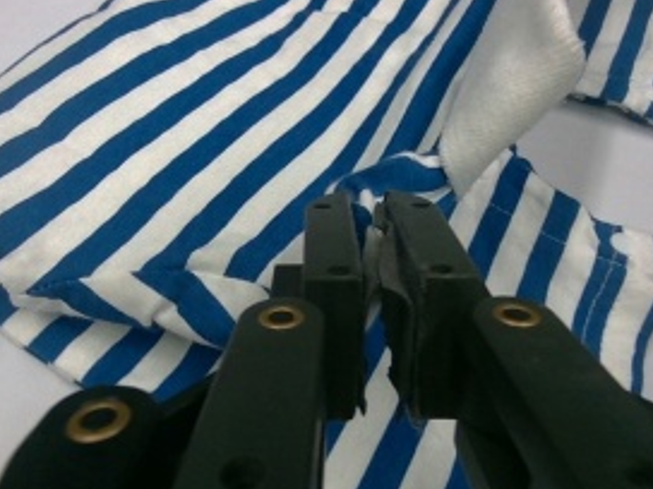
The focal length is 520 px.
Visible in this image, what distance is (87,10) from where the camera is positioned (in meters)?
0.217

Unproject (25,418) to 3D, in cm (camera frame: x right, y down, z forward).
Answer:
(-7.6, 4.4, 13.1)

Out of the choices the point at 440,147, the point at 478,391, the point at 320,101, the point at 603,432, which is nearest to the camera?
the point at 603,432

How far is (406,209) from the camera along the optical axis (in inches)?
4.15

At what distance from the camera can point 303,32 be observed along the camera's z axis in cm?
21.8

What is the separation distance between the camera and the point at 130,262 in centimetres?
15.2

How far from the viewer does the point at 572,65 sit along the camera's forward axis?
13.5 cm

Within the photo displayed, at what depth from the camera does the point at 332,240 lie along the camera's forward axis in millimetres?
96

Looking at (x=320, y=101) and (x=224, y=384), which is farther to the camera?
(x=320, y=101)

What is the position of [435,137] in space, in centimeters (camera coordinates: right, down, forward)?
(3.9, -3.8, 18.6)

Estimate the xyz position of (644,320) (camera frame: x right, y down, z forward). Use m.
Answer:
(0.098, 0.023, 0.159)

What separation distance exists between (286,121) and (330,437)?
11.1cm

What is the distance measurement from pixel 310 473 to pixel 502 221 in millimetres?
136

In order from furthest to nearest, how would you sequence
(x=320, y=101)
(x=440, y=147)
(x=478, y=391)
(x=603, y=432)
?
(x=320, y=101) > (x=440, y=147) > (x=478, y=391) > (x=603, y=432)

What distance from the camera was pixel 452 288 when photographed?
81 mm

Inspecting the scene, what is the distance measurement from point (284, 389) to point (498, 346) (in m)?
0.029

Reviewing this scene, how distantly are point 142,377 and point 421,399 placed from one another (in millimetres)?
84

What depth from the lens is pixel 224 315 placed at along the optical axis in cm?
14.2

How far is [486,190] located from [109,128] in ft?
0.427

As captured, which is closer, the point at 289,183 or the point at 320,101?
the point at 289,183

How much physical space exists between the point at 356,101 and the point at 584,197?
0.090 meters

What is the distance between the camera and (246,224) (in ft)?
0.529
